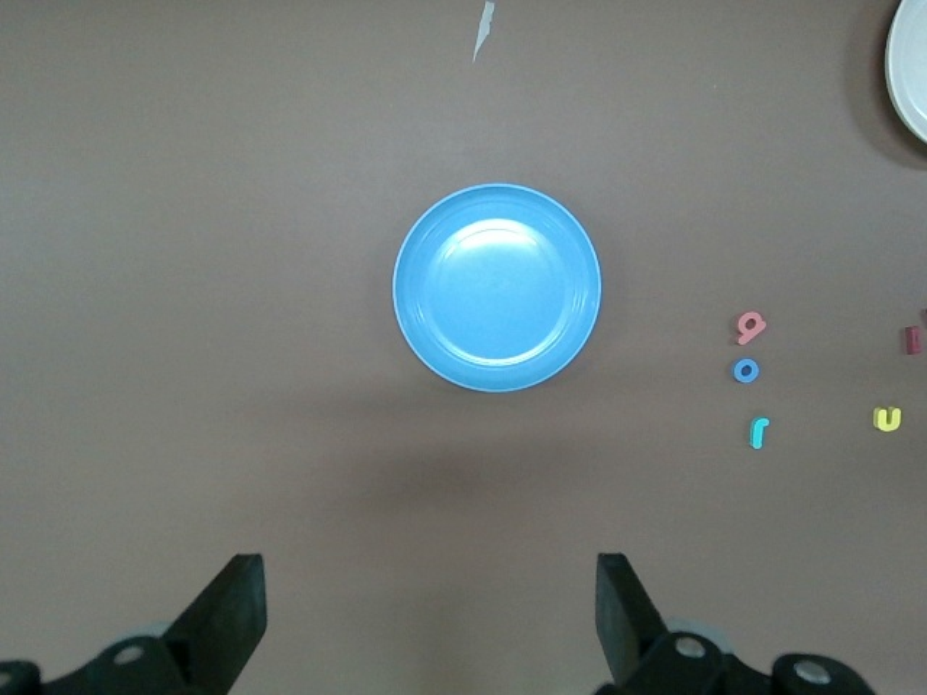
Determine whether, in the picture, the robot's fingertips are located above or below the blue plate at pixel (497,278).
Below
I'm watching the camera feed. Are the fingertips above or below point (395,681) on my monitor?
Above
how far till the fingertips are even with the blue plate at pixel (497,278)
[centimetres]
39.8cm
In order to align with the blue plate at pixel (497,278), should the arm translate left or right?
Right
